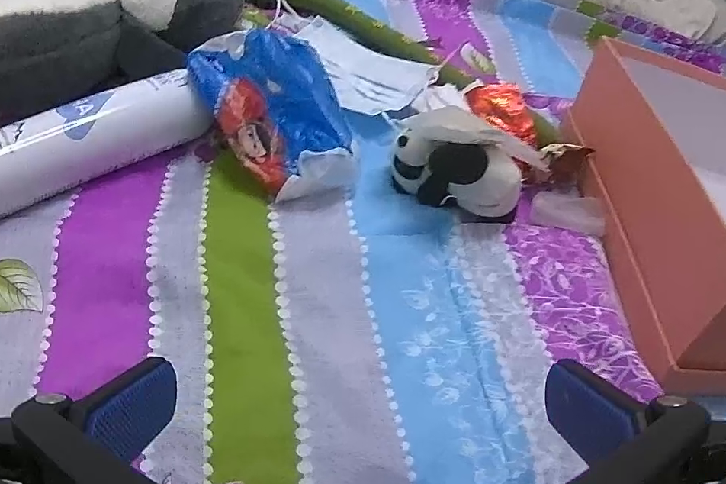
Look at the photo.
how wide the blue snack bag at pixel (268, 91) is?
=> Roughly 0.091 m
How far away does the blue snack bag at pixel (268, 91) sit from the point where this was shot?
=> Roughly 0.430 m
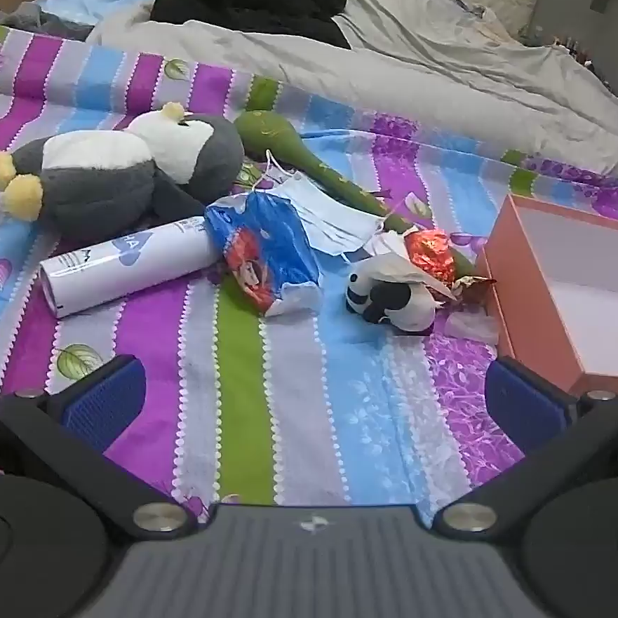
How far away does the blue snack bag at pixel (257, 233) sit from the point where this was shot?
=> Roughly 0.582 m
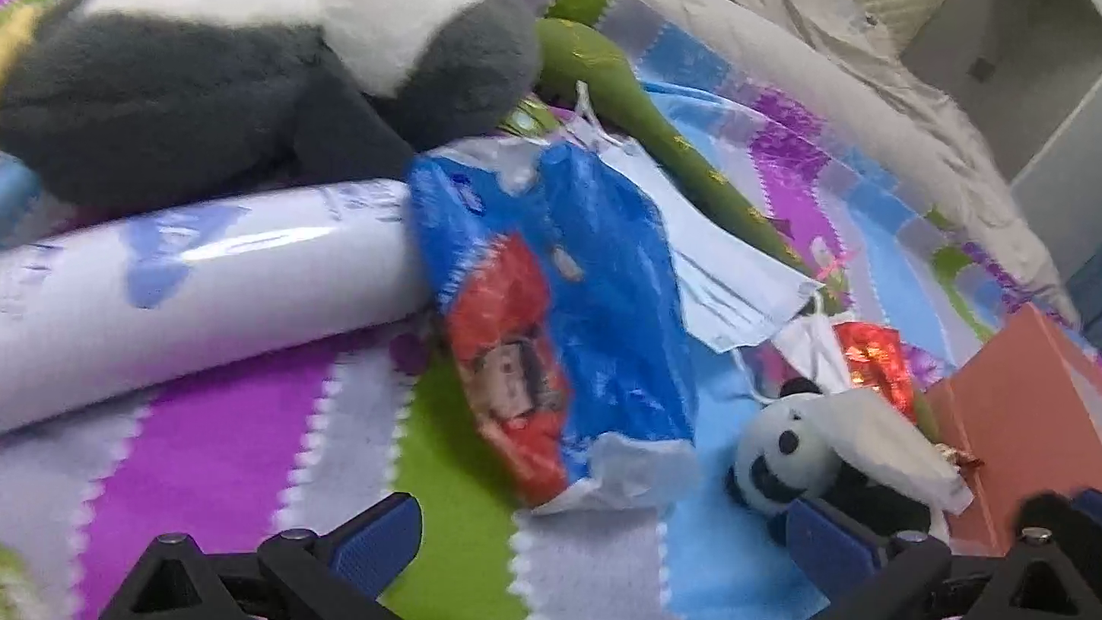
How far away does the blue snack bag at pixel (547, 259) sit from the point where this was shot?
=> Roughly 0.212 m
